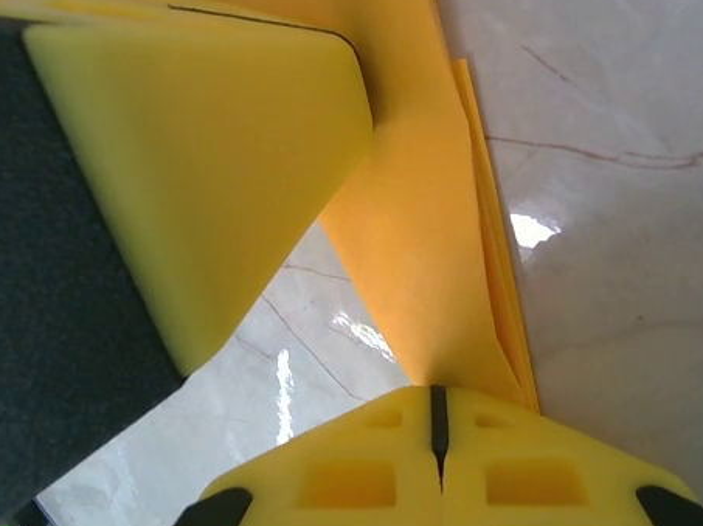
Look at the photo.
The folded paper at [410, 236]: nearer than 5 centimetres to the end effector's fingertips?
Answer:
yep
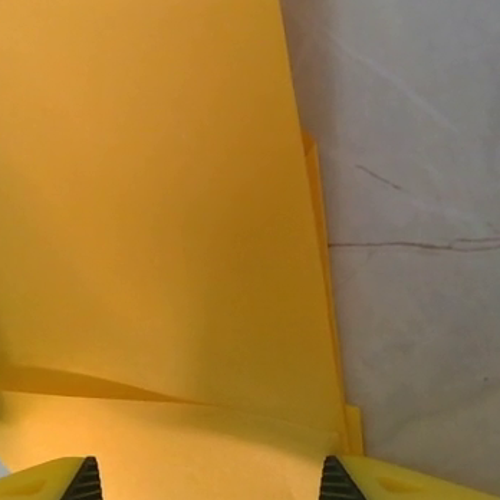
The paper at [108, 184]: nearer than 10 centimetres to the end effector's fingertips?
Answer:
yep
